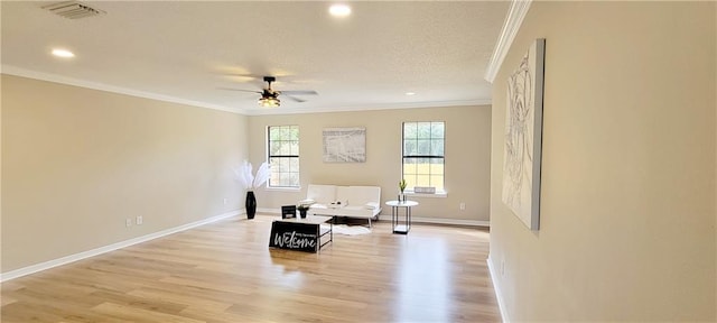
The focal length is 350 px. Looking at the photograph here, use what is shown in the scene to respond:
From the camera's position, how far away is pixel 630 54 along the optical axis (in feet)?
2.91

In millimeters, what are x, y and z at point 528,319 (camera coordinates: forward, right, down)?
(1963, 958, 889)

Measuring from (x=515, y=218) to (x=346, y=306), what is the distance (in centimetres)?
160

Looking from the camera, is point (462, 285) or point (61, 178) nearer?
point (462, 285)

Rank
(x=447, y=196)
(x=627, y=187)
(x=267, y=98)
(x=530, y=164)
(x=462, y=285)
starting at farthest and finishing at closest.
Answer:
(x=447, y=196) → (x=267, y=98) → (x=462, y=285) → (x=530, y=164) → (x=627, y=187)

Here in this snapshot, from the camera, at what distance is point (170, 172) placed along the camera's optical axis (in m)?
5.74

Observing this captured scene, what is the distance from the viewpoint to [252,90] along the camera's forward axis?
4.96 meters

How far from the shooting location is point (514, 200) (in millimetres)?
2250

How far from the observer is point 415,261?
4.20m

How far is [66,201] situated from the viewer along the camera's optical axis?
4270 mm

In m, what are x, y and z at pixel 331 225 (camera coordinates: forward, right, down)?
(5.32, -0.42, 0.99)

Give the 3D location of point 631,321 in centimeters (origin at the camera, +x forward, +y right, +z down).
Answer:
(88, 69, 41)

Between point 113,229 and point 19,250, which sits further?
point 113,229

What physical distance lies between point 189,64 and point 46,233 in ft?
8.91

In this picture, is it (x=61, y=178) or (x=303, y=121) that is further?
(x=303, y=121)

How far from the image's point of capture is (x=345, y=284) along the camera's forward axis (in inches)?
138

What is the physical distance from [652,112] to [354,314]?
8.53ft

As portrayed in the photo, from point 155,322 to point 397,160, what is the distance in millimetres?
4739

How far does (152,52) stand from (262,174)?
4.23m

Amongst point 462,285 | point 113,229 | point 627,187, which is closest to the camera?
point 627,187

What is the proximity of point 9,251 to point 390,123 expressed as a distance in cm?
553

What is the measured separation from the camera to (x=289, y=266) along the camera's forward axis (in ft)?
13.4

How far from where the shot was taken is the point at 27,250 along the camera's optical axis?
12.7ft
